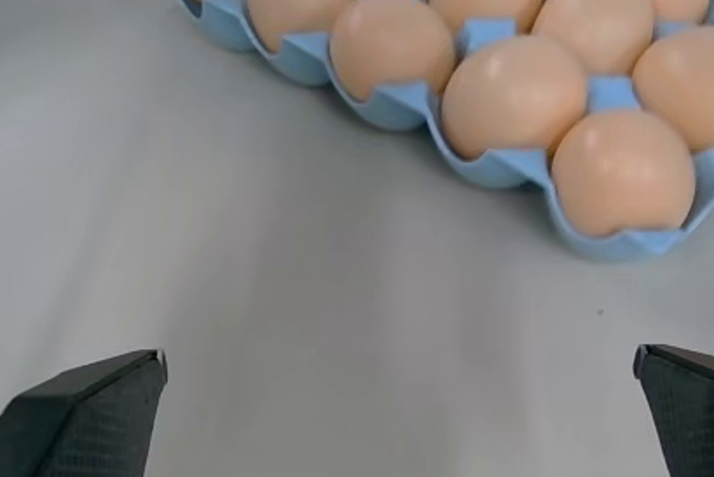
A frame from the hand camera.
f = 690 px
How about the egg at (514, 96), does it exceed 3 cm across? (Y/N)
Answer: Y
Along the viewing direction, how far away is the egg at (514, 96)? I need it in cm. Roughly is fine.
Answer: 20
